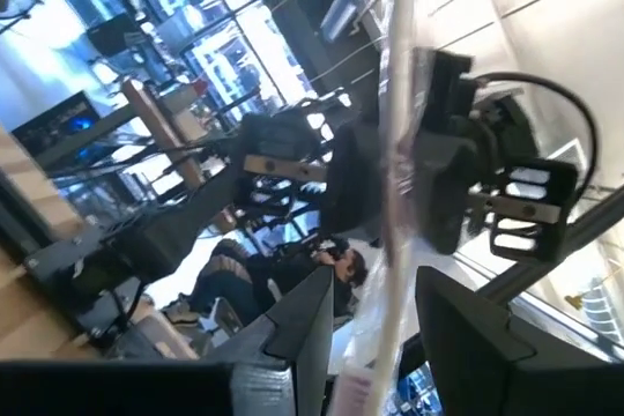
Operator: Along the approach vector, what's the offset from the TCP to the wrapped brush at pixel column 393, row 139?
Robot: 16 millimeters
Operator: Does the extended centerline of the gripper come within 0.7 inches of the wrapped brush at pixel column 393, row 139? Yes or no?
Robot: no
